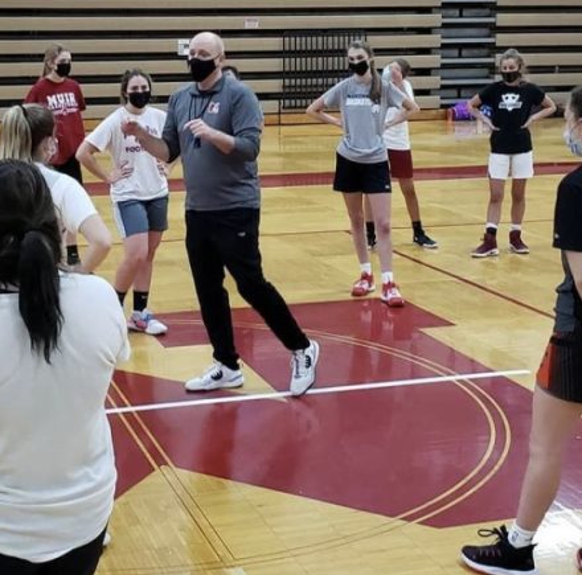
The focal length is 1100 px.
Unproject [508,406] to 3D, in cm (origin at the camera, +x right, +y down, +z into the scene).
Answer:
(116, 63, 611)

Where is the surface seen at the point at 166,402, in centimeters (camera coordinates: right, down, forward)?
(-69, 63, 605)

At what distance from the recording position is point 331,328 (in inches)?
299

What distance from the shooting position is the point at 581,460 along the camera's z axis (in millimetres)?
5348

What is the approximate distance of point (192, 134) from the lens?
18.0 ft

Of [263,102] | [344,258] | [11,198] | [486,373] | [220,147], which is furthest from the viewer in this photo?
[263,102]

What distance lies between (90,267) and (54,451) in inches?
64.9

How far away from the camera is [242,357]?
22.7 feet

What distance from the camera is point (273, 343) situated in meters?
7.21

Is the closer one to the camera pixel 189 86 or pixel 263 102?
pixel 189 86

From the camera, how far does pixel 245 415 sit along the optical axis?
19.2 ft

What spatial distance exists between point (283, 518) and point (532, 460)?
1163 millimetres

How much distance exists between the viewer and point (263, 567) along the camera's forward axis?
4.26 m

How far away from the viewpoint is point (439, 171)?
49.2ft

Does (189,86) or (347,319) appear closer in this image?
(189,86)

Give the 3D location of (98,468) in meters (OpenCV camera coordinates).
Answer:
(-0.43, 0.41, 2.49)

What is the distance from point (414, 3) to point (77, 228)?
2019 cm

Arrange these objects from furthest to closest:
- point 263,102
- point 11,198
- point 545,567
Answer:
point 263,102 > point 545,567 > point 11,198

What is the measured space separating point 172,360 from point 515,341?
7.33 ft

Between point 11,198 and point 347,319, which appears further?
point 347,319

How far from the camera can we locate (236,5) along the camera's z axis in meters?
21.9

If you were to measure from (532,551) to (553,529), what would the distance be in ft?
1.41

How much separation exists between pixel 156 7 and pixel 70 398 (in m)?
19.9
